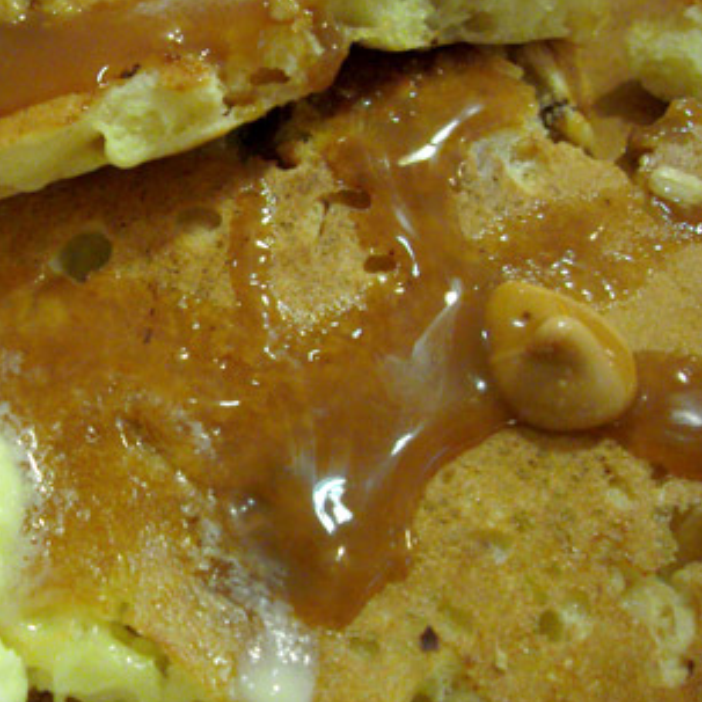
| the butterscotch chip at (x=557, y=360) distance from lens | 5.7 inches |
| the pancake at (x=126, y=47) observed depth | 5.8 inches |
| the butterscotch chip at (x=557, y=360) est. width | 0.4 inches |
